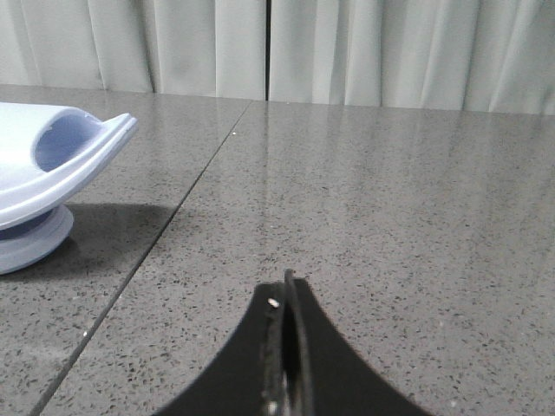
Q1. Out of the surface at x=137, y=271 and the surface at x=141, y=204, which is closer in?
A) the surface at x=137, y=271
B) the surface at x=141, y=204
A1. A

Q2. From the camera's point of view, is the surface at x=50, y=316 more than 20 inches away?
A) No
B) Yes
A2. A

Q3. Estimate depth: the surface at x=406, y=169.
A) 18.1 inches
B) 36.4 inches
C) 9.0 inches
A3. A

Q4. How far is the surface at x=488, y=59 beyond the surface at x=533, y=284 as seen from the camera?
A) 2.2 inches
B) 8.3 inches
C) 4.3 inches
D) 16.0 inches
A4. D

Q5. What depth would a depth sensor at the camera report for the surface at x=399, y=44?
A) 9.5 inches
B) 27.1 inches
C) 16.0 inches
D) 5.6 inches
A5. B

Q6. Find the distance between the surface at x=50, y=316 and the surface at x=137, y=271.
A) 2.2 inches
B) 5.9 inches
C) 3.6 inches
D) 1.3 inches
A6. A

